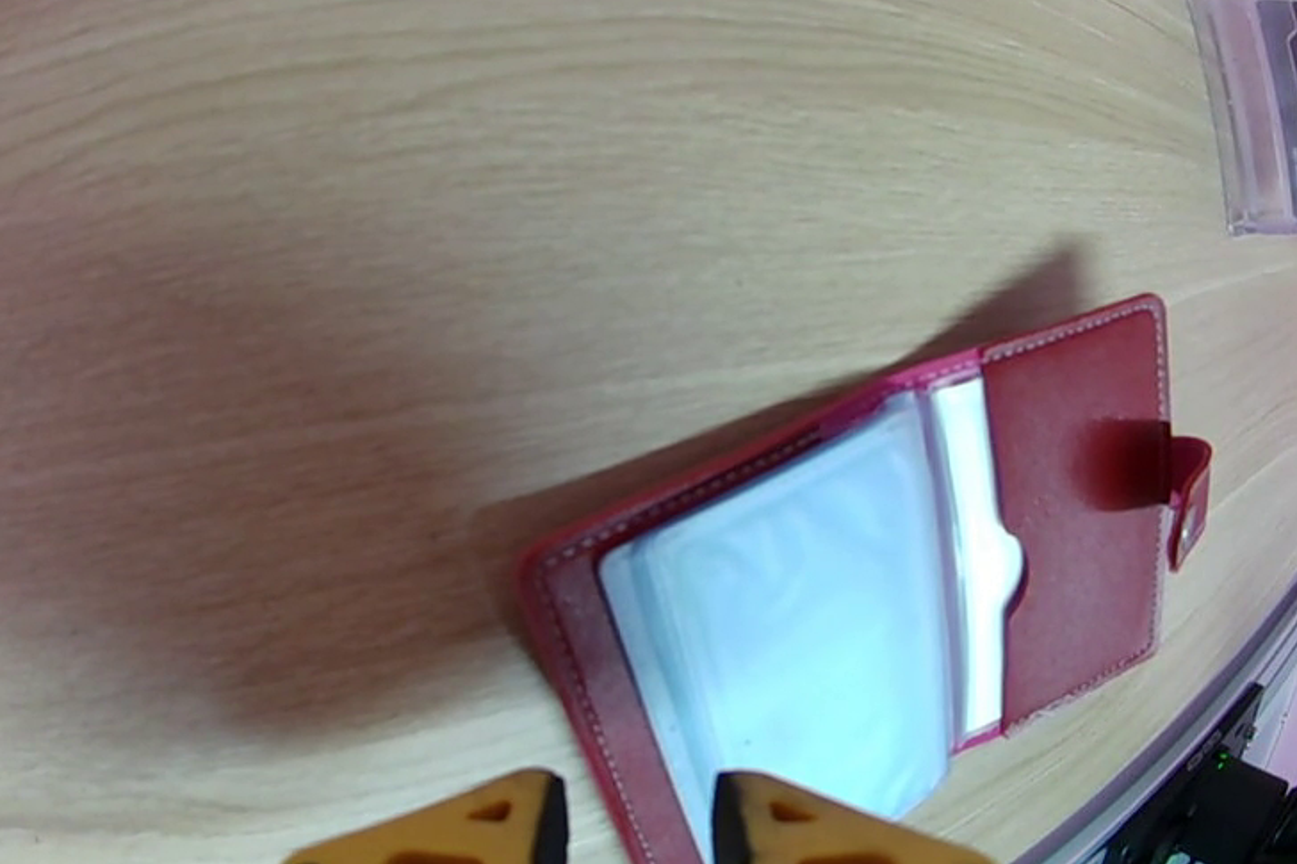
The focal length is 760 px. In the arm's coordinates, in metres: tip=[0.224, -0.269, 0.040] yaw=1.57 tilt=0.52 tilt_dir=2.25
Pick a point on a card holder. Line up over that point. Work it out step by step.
Card holder: at (907, 585)
Spot straight below the gripper: (571, 706)
Offset right in the picture ~ 0.067 m
Offset up in the picture ~ 0.011 m
Picture right, in the arm's axes = (cos(yaw), sin(yaw)) = (cos(1.57), sin(1.57)) = (0.001, 1.000)
Picture up, in the arm's axes = (-sin(yaw), cos(yaw)) = (-1.000, 0.001)
Move = offset right * picture right + offset up * picture up = 0.067 * (0.001, 1.000) + 0.011 * (-1.000, 0.001) = (-0.011, 0.067) m
New position = tip + move = (0.224, -0.269) + (-0.011, 0.067) = (0.213, -0.202) m
Length of the move = sqrt((-0.011)**2 + 0.067**2) = 0.068 m
Lined up before the move (within 0.02 m)? 0.068 >= 0.02, so no
